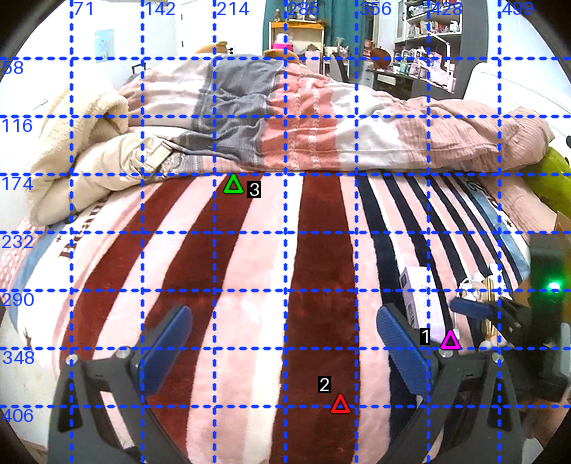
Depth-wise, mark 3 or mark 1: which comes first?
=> Mark 1
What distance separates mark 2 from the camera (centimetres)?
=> Around 14.9 centimetres
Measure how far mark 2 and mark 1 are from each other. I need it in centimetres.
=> Around 15.4 centimetres
